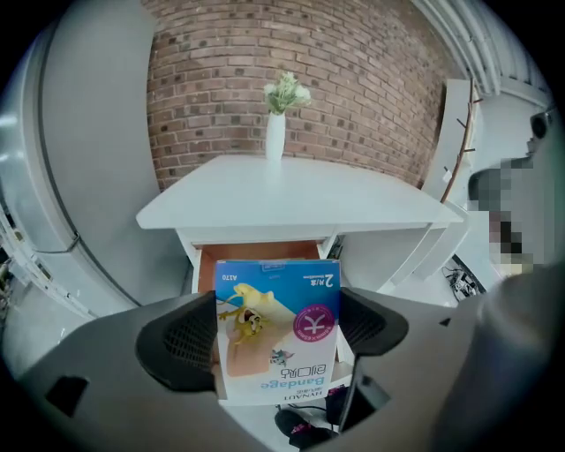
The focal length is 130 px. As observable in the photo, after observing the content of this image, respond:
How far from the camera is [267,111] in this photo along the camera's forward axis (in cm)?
52.5

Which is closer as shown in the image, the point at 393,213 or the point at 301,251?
the point at 393,213

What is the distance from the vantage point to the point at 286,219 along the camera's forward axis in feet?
0.542

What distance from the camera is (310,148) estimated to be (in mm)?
673

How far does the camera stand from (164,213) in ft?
0.497

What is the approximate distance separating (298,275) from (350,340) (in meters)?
0.060

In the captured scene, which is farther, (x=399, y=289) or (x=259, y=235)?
(x=399, y=289)

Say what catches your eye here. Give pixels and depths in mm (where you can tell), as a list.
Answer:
- open drawer (266, 253): 347 mm
- bandage box (274, 354)

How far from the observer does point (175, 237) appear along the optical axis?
0.765 metres

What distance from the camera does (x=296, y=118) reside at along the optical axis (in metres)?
0.566

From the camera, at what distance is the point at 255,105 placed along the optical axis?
497mm

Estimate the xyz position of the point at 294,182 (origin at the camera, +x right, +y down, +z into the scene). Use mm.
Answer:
(31, -100, 294)

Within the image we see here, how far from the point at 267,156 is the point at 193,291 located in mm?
527

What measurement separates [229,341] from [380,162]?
1192 mm

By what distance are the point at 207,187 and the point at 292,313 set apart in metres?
0.248

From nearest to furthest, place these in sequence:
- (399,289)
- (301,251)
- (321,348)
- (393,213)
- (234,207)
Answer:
(321,348), (234,207), (393,213), (301,251), (399,289)

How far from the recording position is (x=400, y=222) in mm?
203

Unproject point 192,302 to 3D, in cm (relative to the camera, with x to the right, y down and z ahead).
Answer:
(-5.2, 4.5, 6.5)
